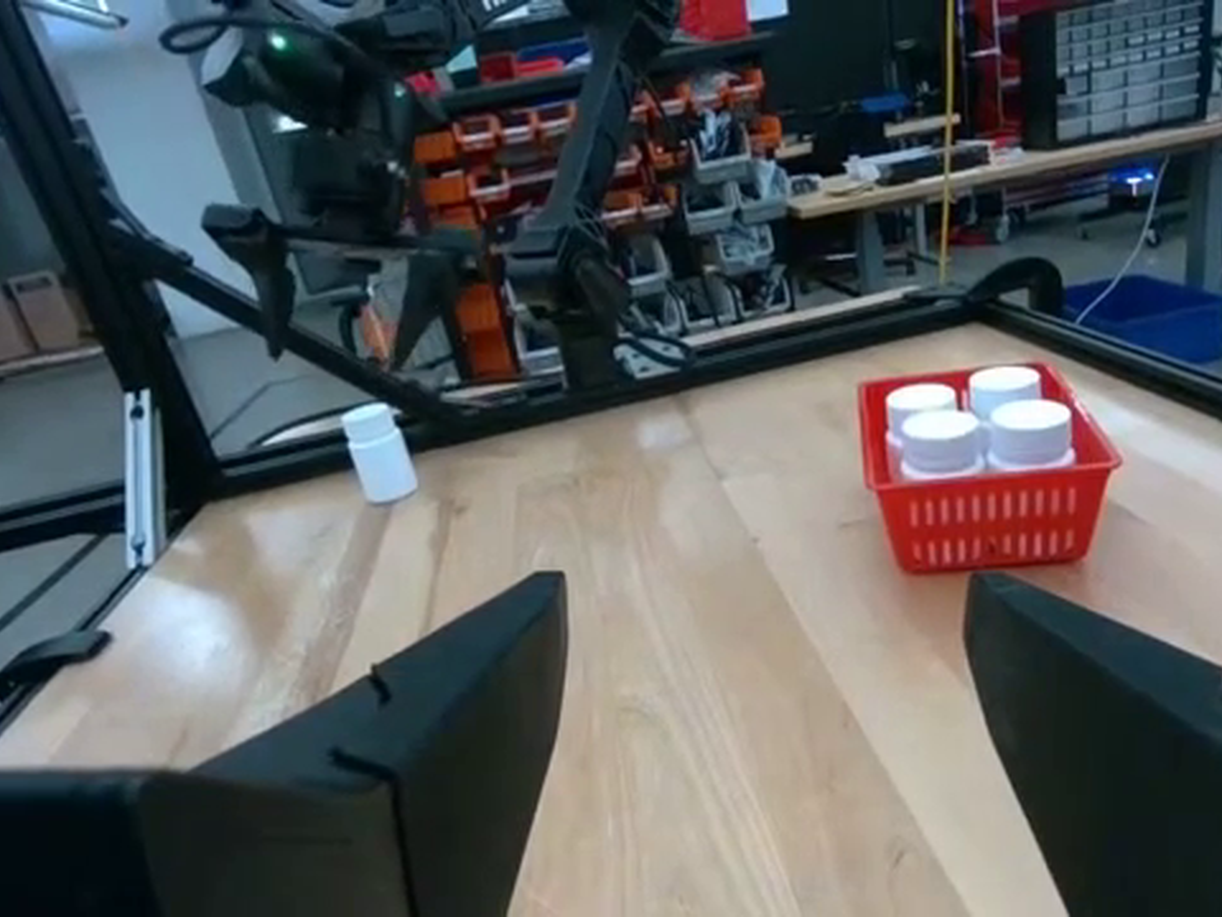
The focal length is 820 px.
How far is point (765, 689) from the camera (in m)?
0.355
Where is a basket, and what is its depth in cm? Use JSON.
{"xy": [994, 520], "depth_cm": 39.2}
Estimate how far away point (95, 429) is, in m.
3.662
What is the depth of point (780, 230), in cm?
238.0
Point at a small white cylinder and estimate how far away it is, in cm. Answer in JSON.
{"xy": [383, 462], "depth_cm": 62.5}
